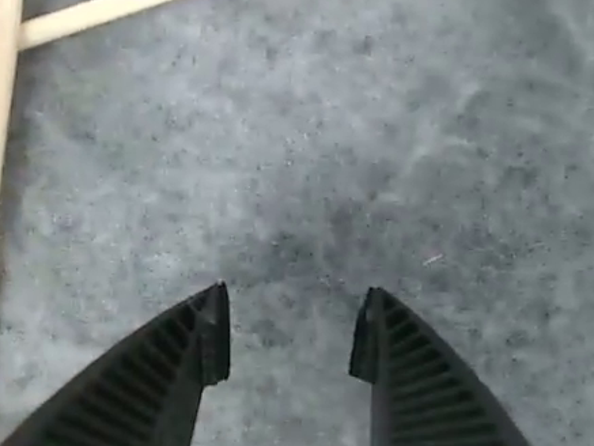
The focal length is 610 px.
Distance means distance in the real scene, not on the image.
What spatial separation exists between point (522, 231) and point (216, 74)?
84 millimetres

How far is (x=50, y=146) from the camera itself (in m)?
0.15

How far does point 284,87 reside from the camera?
0.15 meters

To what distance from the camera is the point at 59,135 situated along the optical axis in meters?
0.15

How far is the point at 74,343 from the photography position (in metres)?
0.15

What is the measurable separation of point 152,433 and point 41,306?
0.228 feet

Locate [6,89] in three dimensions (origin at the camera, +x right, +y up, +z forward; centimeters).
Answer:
(-6.7, 3.1, 13.8)

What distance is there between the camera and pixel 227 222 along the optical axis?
5.87 inches

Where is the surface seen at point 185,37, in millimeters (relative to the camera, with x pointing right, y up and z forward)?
(-27, 46, 149)

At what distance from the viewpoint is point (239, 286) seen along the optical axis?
0.15m

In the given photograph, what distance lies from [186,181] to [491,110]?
0.252ft

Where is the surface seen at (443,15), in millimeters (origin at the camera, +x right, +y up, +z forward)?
(36, 51, 152)

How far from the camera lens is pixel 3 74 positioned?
13.7 centimetres

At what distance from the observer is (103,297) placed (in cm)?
14.7

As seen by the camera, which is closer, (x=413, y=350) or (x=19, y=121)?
(x=413, y=350)

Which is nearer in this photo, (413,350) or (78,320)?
(413,350)

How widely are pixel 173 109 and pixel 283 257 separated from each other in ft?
0.15

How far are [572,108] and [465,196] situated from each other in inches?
1.35

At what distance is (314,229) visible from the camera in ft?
0.49

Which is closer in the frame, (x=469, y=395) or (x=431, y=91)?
(x=469, y=395)

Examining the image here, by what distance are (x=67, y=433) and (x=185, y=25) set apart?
0.10 meters
